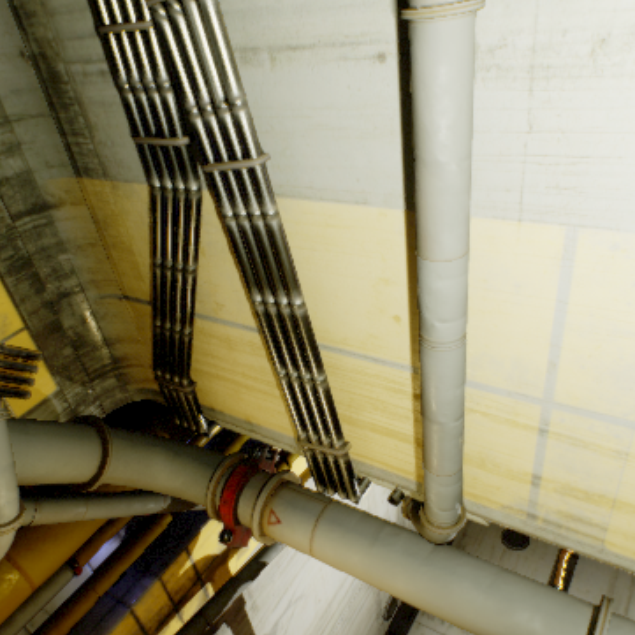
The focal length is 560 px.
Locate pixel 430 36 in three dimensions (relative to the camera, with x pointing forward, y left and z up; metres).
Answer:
(2.22, -0.42, 1.04)

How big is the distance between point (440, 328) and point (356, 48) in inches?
54.0

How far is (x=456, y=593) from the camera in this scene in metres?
3.70

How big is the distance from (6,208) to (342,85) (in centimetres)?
293

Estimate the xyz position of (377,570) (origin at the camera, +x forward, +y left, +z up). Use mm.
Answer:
(3989, -438, -1870)

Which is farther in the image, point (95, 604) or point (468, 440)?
point (95, 604)

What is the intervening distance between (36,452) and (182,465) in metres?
1.27

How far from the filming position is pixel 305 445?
170 inches

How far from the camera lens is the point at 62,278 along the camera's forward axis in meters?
4.79

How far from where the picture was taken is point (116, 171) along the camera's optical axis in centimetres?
407

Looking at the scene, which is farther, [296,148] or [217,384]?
[217,384]

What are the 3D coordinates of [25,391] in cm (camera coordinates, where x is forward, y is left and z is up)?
(462, 243, -63)

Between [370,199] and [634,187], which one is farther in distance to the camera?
[370,199]

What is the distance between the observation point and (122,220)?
14.2 feet

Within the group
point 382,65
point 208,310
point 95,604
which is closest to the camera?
point 382,65

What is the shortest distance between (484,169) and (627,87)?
2.05 ft

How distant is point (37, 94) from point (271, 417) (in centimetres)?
292

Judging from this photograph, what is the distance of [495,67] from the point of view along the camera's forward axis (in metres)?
2.41

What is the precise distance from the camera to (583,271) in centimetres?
264

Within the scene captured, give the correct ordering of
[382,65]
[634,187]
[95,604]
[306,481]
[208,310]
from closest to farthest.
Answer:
1. [634,187]
2. [382,65]
3. [208,310]
4. [95,604]
5. [306,481]

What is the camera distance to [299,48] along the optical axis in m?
2.84

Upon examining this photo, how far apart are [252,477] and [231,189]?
255cm

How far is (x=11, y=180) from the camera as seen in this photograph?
14.2 feet
